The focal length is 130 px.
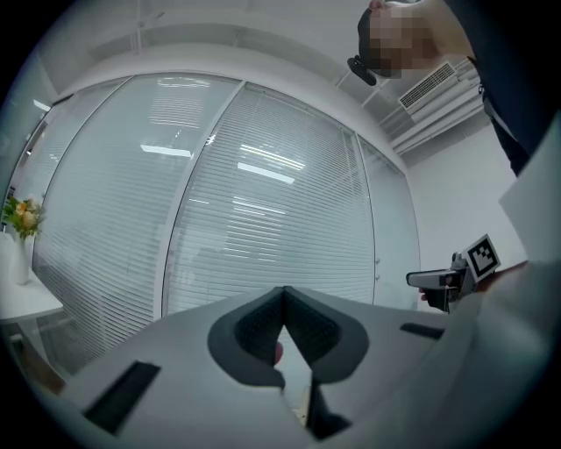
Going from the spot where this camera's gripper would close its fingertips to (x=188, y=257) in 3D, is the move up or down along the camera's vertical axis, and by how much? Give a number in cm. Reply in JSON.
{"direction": "down", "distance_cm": 5.6}

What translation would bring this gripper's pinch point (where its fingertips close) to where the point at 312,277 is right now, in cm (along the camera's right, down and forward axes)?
(12.6, 17.6, 42.7)

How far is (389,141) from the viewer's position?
1.490 metres

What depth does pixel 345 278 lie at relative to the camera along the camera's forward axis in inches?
23.91

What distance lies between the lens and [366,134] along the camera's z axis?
1.126 meters

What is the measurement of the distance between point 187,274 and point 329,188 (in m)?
0.740

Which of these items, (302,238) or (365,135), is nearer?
(302,238)

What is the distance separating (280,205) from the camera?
0.544 m

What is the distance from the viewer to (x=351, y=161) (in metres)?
0.844

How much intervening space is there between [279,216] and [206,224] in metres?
0.275

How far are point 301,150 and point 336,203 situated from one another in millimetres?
344

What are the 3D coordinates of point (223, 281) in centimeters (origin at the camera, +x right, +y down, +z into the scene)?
(-19.5, 19.6, 40.8)

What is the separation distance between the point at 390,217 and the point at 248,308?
129.4cm

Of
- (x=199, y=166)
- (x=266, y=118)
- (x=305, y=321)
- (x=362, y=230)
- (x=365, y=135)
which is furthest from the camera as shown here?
(x=365, y=135)

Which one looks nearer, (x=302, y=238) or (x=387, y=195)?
(x=302, y=238)

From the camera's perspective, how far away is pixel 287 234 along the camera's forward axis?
1.738ft

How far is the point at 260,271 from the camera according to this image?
46.3 centimetres

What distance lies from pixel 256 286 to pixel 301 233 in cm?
27.5

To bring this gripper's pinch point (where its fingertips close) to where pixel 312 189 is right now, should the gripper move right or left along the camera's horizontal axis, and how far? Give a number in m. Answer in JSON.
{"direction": "right", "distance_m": 0.146}

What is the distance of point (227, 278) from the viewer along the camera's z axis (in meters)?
0.415

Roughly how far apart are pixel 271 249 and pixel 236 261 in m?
0.136

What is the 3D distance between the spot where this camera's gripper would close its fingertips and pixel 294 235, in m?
0.433

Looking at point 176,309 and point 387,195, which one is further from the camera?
point 387,195

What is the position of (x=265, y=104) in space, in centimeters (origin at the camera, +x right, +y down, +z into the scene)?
(-9.9, -73.1, 64.4)

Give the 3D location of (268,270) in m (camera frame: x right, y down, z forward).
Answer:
(-0.047, 0.172, 0.474)

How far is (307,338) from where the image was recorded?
74 millimetres

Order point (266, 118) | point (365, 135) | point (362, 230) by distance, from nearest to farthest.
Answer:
point (266, 118) → point (362, 230) → point (365, 135)
